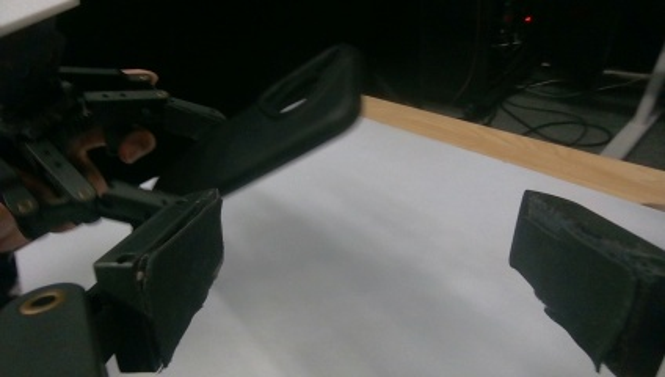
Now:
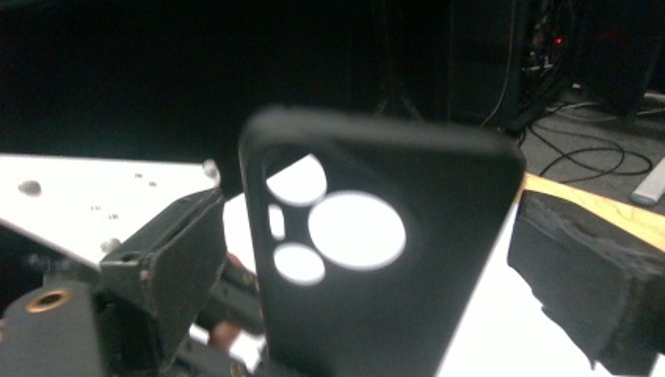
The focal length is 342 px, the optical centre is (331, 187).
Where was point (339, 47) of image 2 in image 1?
[310, 23]
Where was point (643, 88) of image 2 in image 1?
[603, 62]
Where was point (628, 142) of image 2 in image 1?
[590, 115]
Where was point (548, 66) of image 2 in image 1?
[517, 43]
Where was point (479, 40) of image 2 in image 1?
[448, 14]
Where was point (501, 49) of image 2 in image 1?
[469, 24]
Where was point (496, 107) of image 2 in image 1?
[466, 83]
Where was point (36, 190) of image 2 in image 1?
out of view
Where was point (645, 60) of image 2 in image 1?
[604, 35]
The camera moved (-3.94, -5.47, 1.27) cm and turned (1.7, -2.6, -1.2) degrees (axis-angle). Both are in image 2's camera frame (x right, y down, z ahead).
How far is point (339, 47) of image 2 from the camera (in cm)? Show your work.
In image 1: (310, 23)
Lens distortion: small
With the camera's turn undone = (310, 23) rotated by (-1.7, 2.6, 1.2) degrees = (329, 35)
Parallax in y = 35 − 47 = -12 px
Pixels from centre = 35 − 187 = -152 px
Depth = (focal length × move down − pixels from centre × move ahead) ÷ parallax = (342 × (-5.47) − (-152) × 1.27) ÷ (-12) = (-1870.74 − (-193.04)) ÷ (-12) = -1677.7 ÷ (-12) = 139.8 cm
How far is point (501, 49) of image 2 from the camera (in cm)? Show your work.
In image 1: (469, 24)
Lens distortion: small
With the camera's turn undone = (469, 24) rotated by (-1.7, 2.6, 1.2) degrees = (489, 36)
Parallax in y = 36 − 49 = -13 px
Pixels from centre = 36 − 187 = -151 px
Depth = (focal length × move down − pixels from centre × move ahead) ÷ parallax = (342 × (-5.47) − (-151) × 1.27) ÷ (-13) = (-1870.74 − (-191.77)) ÷ (-13) = -1678.97 ÷ (-13) = 129.2 cm
